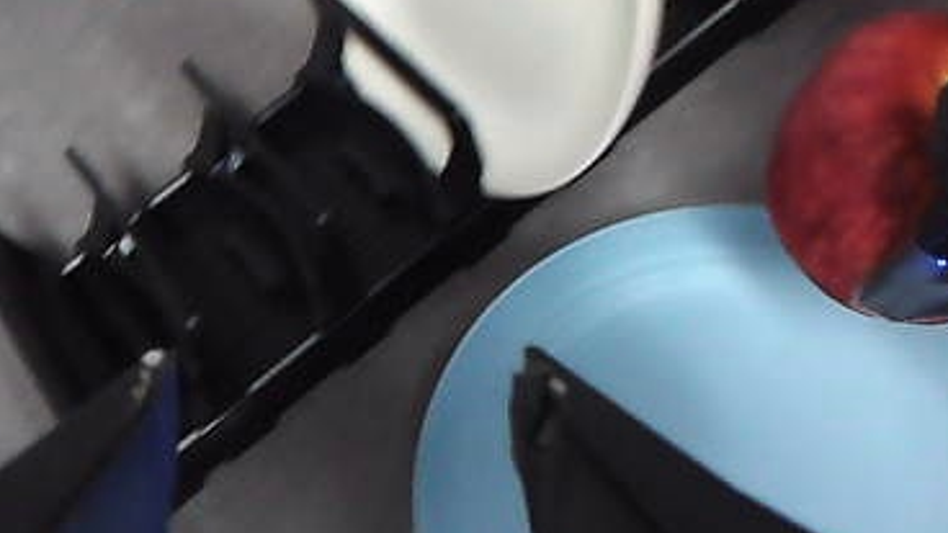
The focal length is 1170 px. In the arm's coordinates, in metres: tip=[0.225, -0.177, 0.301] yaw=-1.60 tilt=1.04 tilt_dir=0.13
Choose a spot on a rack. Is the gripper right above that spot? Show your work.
Rack: at (328, 204)
Spot straight below the gripper: below the image
Offset right in the image ~ -0.082 m
Offset up in the image ~ 0.223 m
Image right, in the arm's axes = (cos(yaw), sin(yaw)) = (cos(-1.60), sin(-1.60)) = (-0.029, -1.000)
Image up, in the arm's axes = (-sin(yaw), cos(yaw)) = (1.000, -0.029)
Move = offset right * image right + offset up * image up = -0.082 * (-0.029, -1.000) + 0.223 * (1.000, -0.029) = (0.225, 0.076) m
New position = tip + move = (0.225, -0.177) + (0.225, 0.076) = (0.450, -0.101) m
Distance to move = sqrt(0.225**2 + 0.076**2) = 0.237 m
Lined up (within 0.02 m)? 0.237 >= 0.02, so no
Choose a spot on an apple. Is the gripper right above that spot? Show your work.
Apple: at (882, 155)
Spot straight below the gripper: below the image
Offset right in the image ~ 0.100 m
Offset up in the image ~ 0.123 m
Image right, in the arm's axes = (cos(yaw), sin(yaw)) = (cos(-1.60), sin(-1.60)) = (-0.029, -1.000)
Image up, in the arm's axes = (-sin(yaw), cos(yaw)) = (1.000, -0.029)
Move = offset right * image right + offset up * image up = 0.100 * (-0.029, -1.000) + 0.123 * (1.000, -0.029) = (0.120, -0.104) m
New position = tip + move = (0.225, -0.177) + (0.120, -0.104) = (0.345, -0.281) m
Distance to move = sqrt(0.120**2 + (-0.104)**2) = 0.159 m
Lined up (within 0.02 m)? 0.159 >= 0.02, so no
